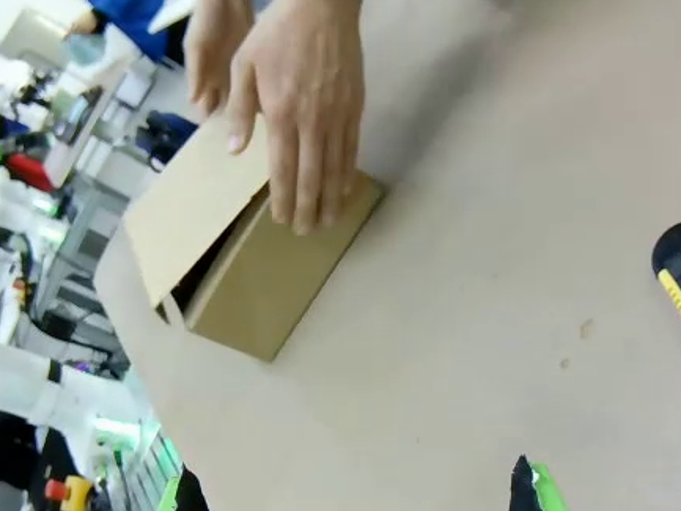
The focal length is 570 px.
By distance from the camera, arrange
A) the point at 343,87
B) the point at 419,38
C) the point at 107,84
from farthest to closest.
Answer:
the point at 107,84 > the point at 419,38 > the point at 343,87

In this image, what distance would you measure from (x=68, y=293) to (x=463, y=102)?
2263 millimetres

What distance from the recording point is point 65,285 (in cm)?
226.9

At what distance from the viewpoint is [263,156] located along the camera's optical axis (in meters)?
0.468

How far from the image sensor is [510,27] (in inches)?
18.18

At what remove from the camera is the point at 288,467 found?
0.425 meters

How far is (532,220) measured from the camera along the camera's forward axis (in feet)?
1.180

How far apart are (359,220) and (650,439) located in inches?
12.10

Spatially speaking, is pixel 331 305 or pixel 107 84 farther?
pixel 107 84

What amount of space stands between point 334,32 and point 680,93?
0.773 feet

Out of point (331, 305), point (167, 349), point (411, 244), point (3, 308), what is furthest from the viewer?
point (3, 308)

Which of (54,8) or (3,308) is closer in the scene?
(3,308)

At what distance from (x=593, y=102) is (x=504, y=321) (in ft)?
0.544

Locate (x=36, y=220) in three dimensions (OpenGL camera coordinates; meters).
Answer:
(-1.371, 0.182, -2.346)

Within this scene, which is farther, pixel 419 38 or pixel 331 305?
pixel 419 38

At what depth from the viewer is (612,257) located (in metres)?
0.303

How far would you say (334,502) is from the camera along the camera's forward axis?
37.5 centimetres

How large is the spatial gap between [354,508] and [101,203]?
2331 mm

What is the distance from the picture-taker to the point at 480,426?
320mm

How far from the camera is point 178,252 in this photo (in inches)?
18.58

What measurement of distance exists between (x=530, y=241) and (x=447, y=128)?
0.150 m

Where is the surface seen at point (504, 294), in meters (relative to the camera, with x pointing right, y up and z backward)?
(0.103, -0.024, -0.351)

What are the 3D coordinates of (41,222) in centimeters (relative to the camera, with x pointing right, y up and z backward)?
(-133.5, 17.2, -232.9)
